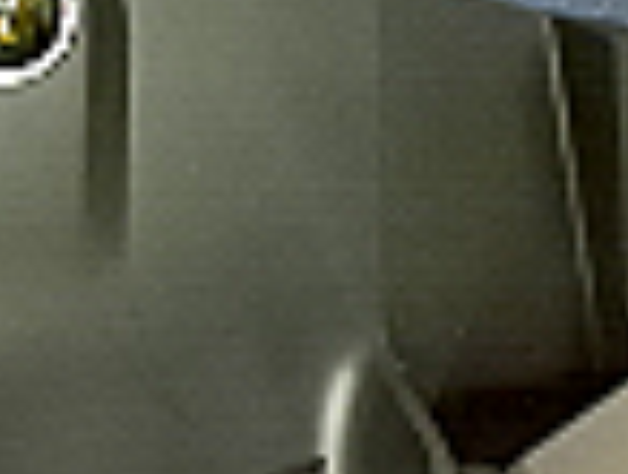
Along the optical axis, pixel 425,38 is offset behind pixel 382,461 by 98 mm.
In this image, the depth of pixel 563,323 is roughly 488 mm.
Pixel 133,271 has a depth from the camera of 314 mm.
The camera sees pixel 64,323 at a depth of 296 mm.
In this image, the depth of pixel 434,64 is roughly 446 mm.
